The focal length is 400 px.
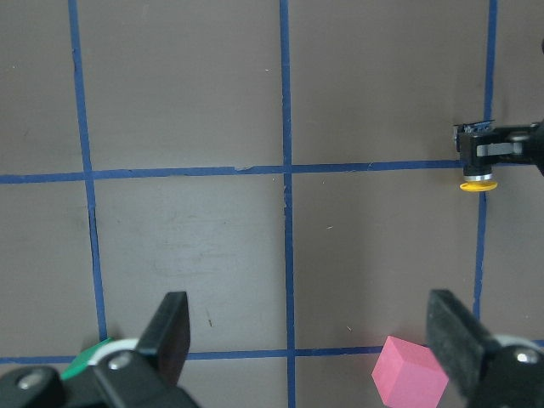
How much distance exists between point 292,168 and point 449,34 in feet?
0.772

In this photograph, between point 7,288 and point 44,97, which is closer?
point 44,97

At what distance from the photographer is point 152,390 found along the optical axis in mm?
82

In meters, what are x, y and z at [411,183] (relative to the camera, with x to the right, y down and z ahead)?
(0.160, -0.023, 0.479)

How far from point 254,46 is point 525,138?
296mm

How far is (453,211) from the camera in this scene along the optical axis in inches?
19.12

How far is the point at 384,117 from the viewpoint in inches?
18.38

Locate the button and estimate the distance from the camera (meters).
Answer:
(478,179), 0.443 meters

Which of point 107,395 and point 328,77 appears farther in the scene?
point 328,77

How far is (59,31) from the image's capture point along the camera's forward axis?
17.55 inches

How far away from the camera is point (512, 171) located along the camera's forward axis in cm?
47.9

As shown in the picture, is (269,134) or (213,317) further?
(213,317)

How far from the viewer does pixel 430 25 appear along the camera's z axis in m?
0.452

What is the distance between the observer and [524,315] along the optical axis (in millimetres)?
508

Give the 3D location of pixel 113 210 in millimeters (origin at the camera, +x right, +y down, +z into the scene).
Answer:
(-199, 9, 478)

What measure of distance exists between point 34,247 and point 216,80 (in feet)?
0.985

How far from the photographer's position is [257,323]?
50.3cm

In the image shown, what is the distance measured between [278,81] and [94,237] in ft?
0.950
